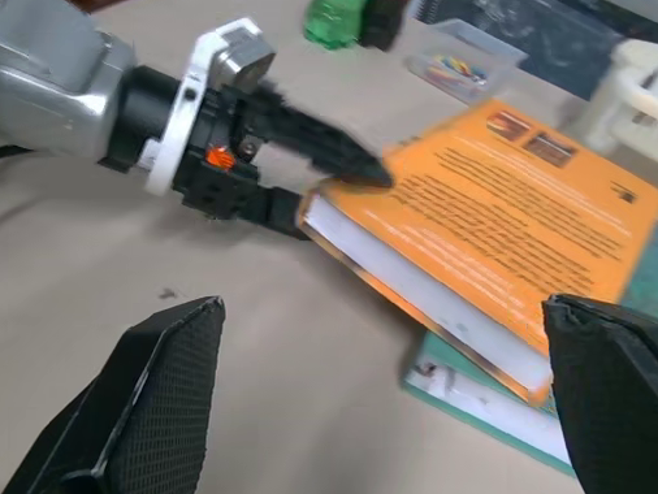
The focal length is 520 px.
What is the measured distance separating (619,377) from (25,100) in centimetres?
23.0

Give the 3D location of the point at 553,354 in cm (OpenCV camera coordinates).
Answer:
(4.2, 2.0, 9.6)

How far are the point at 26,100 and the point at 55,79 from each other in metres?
0.015

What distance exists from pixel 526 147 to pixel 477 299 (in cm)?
16.6

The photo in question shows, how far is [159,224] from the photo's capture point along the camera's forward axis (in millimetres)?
307

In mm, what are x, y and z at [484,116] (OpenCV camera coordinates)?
(117, -98, 386)

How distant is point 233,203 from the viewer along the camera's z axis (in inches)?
10.48

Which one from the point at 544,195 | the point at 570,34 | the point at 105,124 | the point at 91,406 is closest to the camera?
the point at 91,406

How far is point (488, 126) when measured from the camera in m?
0.372

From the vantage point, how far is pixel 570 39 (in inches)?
37.35

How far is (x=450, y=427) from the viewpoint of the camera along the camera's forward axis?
0.262 m

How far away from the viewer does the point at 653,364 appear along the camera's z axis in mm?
68

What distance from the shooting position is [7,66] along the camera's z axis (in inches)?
7.96

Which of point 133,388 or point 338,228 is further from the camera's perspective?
point 338,228

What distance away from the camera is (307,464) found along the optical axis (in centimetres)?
22.5

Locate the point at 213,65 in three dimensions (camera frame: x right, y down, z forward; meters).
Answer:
(-0.055, -0.086, 0.245)

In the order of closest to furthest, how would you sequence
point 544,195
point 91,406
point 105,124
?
1. point 91,406
2. point 105,124
3. point 544,195

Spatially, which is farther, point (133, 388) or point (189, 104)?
point (189, 104)

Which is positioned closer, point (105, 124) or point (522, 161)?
point (105, 124)

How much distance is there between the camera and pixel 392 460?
23.9 cm

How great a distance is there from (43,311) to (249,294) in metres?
0.102

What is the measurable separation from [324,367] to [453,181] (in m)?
0.135

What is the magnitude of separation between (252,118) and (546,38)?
0.910m
